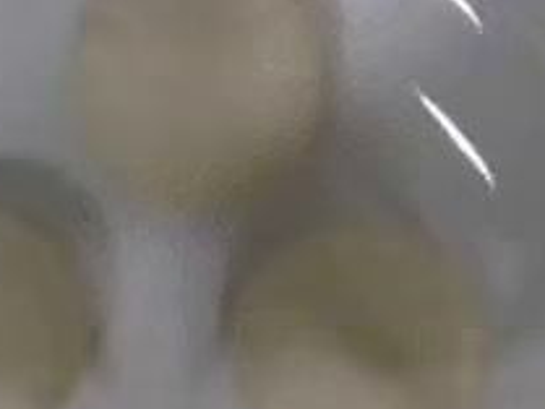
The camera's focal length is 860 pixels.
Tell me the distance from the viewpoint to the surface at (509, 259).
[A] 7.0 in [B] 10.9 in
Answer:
[B]
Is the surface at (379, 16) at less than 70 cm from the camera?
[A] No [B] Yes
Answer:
[B]
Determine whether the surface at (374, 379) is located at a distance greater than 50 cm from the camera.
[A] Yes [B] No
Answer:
[B]
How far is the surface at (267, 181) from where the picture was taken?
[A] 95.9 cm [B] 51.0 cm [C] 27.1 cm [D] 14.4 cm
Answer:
[C]
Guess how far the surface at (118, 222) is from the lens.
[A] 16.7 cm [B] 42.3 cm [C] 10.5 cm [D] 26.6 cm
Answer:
[D]
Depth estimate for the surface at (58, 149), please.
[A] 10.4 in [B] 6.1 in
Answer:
[A]
